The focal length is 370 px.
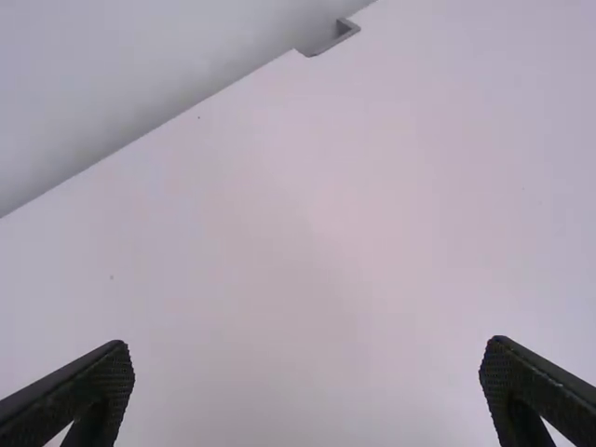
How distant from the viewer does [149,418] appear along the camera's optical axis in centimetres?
20.7

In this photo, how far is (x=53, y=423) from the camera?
6.7cm

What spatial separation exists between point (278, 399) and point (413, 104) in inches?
9.67

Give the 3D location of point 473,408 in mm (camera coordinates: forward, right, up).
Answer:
(180, 84, -91)

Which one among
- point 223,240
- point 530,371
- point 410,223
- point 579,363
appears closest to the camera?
point 530,371

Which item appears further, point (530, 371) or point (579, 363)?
point (579, 363)

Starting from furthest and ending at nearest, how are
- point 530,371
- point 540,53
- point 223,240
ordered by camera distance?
point 540,53 → point 223,240 → point 530,371

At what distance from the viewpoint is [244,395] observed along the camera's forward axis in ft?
0.671

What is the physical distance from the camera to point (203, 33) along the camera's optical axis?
336 mm

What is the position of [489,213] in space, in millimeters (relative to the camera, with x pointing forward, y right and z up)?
(236, 119, 9)

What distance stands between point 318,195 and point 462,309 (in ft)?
0.407

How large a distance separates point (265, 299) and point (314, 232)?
0.057 meters

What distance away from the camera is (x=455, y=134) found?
27.7 centimetres

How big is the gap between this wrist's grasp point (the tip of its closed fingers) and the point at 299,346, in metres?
0.124

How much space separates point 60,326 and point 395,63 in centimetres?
34.7

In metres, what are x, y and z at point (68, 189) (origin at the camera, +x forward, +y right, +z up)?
(0.329, -0.217, 0.034)

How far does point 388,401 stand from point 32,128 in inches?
13.77

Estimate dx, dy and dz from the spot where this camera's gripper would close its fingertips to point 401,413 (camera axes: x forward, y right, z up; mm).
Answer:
(90, 49, -61)

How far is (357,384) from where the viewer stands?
0.196 meters

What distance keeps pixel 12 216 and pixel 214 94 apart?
8.50 inches

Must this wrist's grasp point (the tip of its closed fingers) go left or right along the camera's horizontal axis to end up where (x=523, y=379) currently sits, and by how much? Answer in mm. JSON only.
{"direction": "right", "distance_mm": 46}

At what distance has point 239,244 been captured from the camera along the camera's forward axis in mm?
260

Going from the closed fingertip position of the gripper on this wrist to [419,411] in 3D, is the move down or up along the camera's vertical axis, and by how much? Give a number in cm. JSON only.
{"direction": "down", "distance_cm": 6.0}

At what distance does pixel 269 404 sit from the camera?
0.654 ft

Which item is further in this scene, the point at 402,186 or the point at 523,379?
the point at 402,186

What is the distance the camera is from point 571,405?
0.064 metres

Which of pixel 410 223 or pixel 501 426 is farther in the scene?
pixel 410 223
